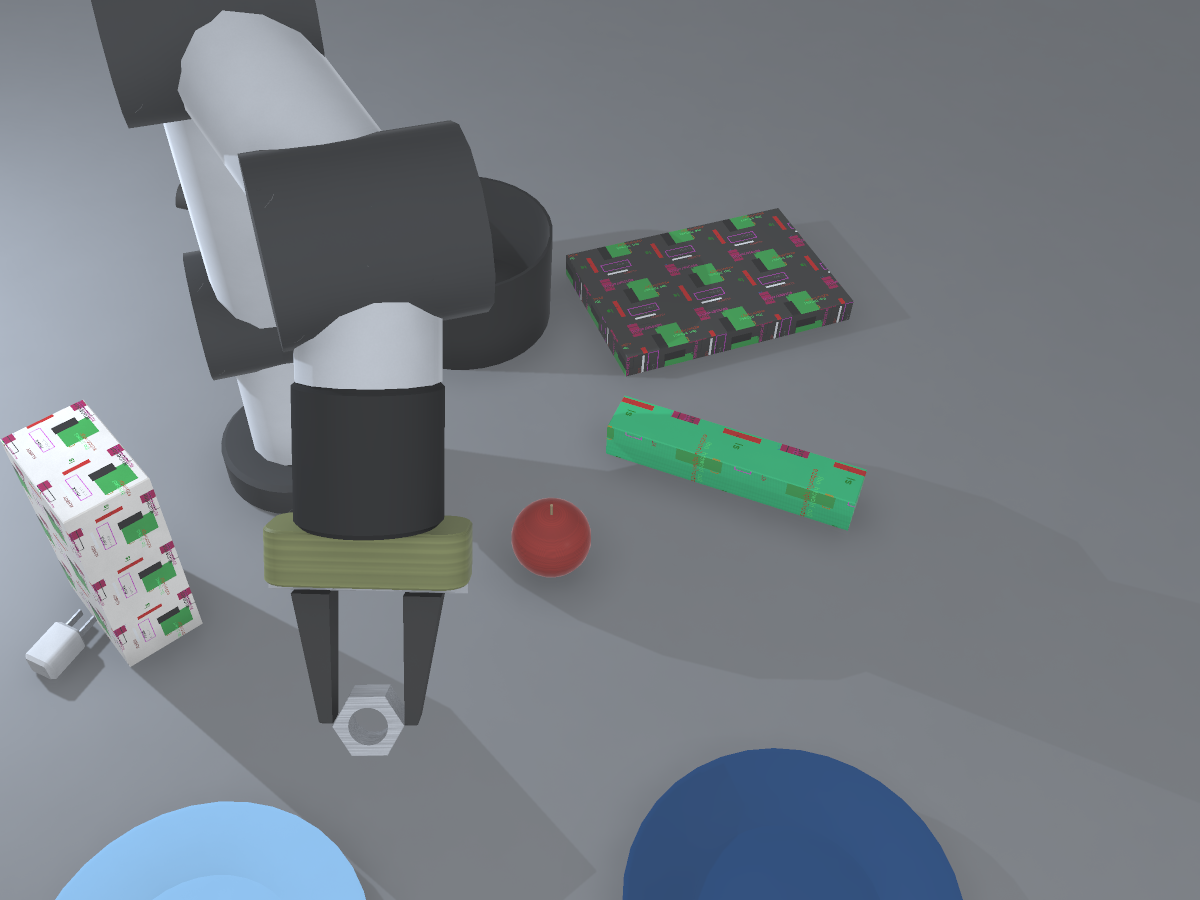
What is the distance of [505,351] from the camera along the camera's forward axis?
3.630 ft

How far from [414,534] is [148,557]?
33.1 centimetres

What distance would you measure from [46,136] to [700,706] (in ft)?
3.215

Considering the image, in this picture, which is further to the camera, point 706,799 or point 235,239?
point 706,799

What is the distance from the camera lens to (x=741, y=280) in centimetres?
116.8

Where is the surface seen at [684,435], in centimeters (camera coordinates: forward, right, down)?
(101.2, 7.1, -1.2)

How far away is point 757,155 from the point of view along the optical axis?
135.6cm

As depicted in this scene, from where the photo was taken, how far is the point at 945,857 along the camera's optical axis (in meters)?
0.781

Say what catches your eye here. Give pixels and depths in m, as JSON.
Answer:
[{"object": "charger", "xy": [58, 647], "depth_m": 0.869}]

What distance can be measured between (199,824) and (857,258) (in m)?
0.818

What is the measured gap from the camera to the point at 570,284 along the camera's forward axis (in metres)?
1.194

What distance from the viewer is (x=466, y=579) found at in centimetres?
60.2

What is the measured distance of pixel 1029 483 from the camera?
1.036 m

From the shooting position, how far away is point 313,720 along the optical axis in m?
0.860

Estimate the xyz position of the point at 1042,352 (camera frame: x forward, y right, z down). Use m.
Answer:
(1.149, 0.420, -0.093)

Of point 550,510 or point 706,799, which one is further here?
point 550,510

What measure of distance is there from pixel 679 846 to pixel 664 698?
0.118 m
